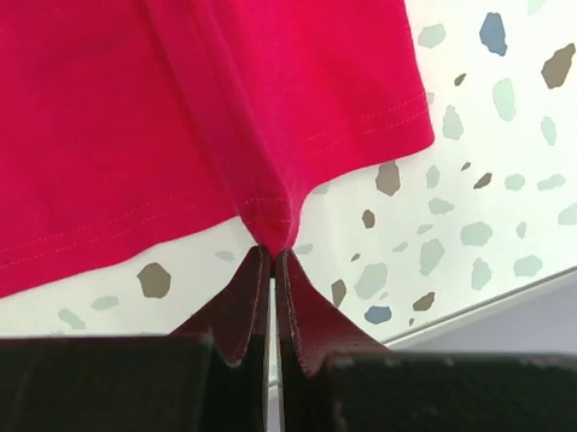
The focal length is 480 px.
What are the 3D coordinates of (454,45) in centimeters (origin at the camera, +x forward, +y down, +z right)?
(19.3, -7.0, 6.8)

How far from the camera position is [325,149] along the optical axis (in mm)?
190

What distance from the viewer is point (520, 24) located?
196 mm

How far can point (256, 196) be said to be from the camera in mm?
176

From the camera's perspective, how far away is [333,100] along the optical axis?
184 mm

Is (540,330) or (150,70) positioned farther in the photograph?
(540,330)

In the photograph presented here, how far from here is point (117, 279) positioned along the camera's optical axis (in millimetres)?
206

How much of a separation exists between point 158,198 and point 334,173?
0.072 metres

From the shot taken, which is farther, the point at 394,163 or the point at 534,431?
the point at 394,163

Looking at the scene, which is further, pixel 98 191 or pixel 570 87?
pixel 570 87

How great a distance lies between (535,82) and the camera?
0.690 feet

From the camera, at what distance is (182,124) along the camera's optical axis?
17.9cm

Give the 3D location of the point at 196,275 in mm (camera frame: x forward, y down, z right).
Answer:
(214, 27, -42)

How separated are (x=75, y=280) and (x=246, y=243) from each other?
0.075 metres

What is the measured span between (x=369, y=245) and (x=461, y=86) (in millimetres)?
83

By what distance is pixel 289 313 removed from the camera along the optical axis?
0.303 ft

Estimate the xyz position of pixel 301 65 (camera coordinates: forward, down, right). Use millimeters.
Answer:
(176, -56, 5)

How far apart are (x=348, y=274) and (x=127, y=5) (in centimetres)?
15.3

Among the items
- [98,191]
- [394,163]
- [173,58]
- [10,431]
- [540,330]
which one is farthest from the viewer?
[540,330]

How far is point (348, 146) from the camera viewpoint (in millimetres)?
191

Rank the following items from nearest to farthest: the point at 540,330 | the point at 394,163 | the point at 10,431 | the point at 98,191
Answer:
1. the point at 10,431
2. the point at 98,191
3. the point at 394,163
4. the point at 540,330

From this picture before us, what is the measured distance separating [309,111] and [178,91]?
5.0 cm

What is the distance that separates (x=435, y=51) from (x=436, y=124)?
0.105ft
